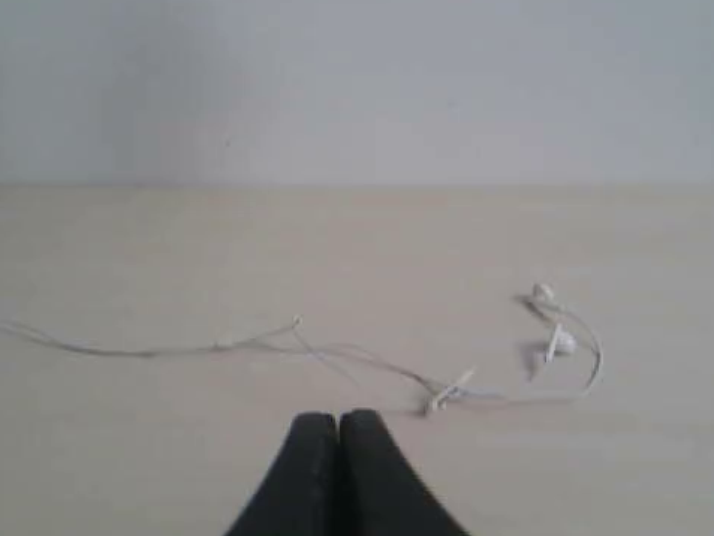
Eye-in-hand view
1. Give a pixel on the earbuds, and its distance along the optical axis in centimeters.
[562, 343], 48.5 centimetres
